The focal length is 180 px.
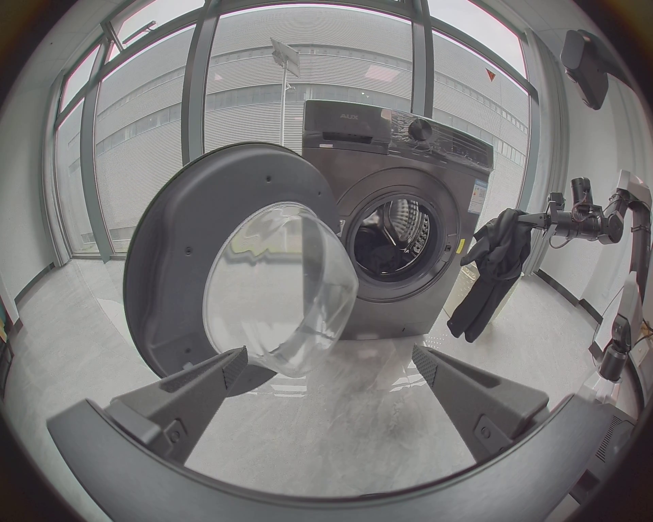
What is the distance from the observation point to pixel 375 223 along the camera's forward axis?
57.6 cm

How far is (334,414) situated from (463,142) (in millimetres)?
910

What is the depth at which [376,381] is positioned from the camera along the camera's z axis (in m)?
0.57

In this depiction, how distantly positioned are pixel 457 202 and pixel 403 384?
0.66m

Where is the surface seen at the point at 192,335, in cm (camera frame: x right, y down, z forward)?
(-15.1, 8.6, 16.2)

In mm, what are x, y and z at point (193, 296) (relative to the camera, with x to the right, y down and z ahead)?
(-138, 37, 155)

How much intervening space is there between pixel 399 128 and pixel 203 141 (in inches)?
48.11

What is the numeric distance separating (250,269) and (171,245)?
0.10 metres

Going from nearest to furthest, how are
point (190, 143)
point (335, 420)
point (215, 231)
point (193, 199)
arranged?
point (193, 199) < point (215, 231) < point (335, 420) < point (190, 143)

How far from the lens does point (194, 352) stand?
16.6 cm

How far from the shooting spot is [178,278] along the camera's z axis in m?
0.14

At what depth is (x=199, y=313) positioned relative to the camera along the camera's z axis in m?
0.17

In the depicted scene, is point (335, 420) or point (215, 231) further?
point (335, 420)

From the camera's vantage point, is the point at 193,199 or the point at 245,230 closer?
the point at 193,199

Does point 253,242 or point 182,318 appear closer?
point 182,318

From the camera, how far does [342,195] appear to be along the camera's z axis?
1.447ft

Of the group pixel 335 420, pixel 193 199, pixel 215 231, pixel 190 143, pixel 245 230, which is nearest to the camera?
pixel 193 199

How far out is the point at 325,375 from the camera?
0.58 m

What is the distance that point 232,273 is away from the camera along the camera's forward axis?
0.19m

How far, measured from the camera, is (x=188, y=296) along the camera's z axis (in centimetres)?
15.0

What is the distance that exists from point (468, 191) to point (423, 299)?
418 millimetres

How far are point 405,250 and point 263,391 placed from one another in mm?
729

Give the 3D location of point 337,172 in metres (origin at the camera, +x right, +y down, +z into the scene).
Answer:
(0.029, -0.220, 0.411)
